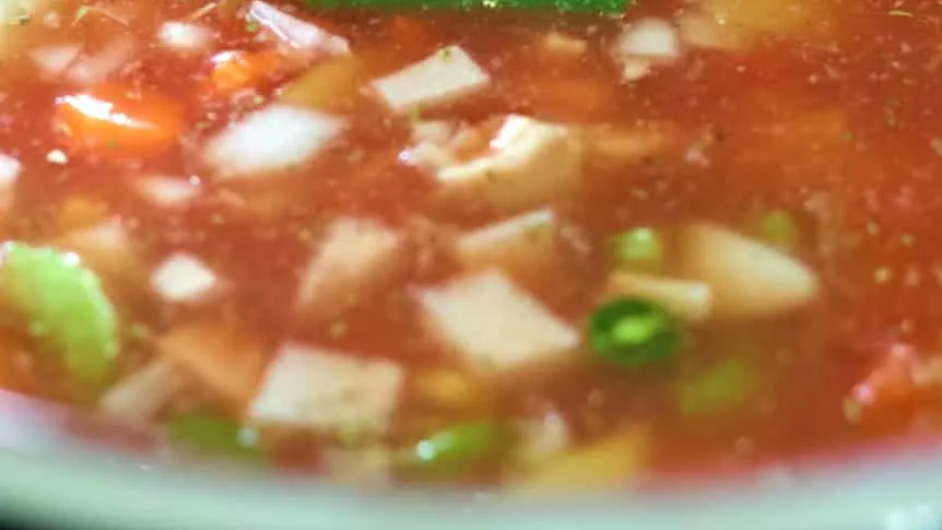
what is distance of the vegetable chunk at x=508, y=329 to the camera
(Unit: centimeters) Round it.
around 24 centimeters
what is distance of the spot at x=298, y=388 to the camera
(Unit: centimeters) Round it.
around 24 centimeters
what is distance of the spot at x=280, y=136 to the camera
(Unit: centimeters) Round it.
around 26 centimeters
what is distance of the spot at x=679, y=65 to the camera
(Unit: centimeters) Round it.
around 27 centimeters
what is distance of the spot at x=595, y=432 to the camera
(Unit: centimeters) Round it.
around 23 centimeters
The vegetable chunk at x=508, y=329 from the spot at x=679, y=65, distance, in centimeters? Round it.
around 4 centimeters
